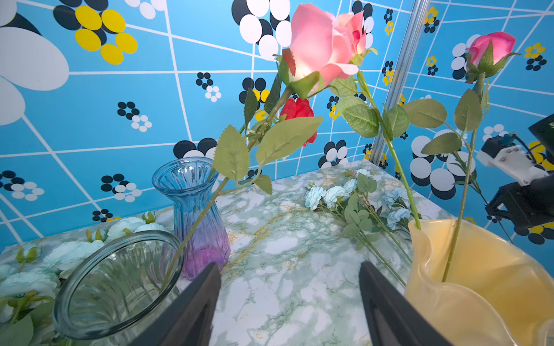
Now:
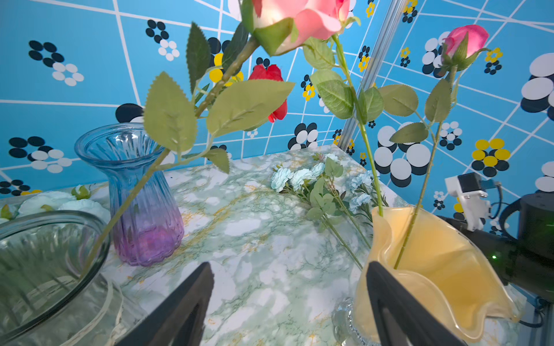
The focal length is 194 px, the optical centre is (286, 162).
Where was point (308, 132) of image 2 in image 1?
[337, 150]
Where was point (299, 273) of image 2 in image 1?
[339, 291]
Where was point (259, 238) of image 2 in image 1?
[297, 256]
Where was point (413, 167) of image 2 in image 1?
[456, 176]
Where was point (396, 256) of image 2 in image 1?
[442, 271]
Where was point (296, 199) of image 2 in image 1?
[330, 217]
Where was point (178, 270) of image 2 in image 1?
[227, 285]
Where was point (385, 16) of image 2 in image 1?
[406, 30]
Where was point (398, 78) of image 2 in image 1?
[427, 87]
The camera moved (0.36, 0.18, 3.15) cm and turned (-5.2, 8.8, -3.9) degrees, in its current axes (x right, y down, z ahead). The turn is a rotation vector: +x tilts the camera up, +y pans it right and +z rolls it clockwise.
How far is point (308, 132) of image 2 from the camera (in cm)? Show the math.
Same point in image 1: (337, 150)
Lens distortion: small
With the camera's turn undone = (337, 150) rotated by (5.2, -8.8, 3.9) degrees = (308, 135)
Disparity in y = 135 - 132 = 3 px, too small to triangulate
Depth by eye: about 79.3 cm
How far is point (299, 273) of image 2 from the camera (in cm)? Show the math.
Same point in image 1: (339, 291)
Lens distortion: small, but non-square pixels can throw off triangulation
Depth by eye: about 40.3 cm
